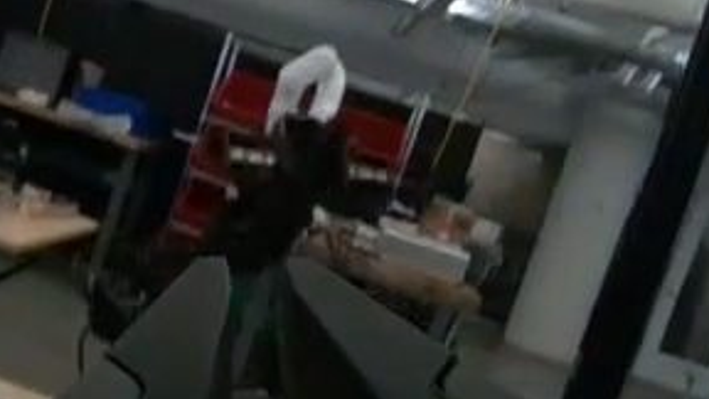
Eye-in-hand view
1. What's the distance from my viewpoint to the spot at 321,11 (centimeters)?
It's 461.2 cm away.
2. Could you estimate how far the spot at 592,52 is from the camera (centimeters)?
Depth: 511.6 cm.
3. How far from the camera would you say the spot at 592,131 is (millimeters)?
It's 5114 mm away.
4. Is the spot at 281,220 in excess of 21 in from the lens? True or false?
true
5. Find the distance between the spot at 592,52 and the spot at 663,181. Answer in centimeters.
Approximately 451.7 cm.
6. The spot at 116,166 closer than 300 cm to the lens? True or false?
false
